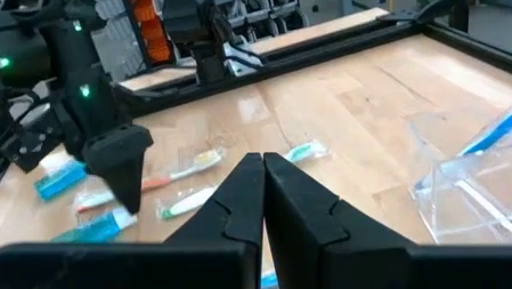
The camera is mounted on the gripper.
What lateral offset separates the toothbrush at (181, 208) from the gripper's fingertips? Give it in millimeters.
Around 59 millimeters left.

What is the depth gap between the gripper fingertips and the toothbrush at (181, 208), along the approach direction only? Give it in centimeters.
Approximately 24.0 centimeters.

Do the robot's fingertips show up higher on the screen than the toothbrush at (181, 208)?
Yes.

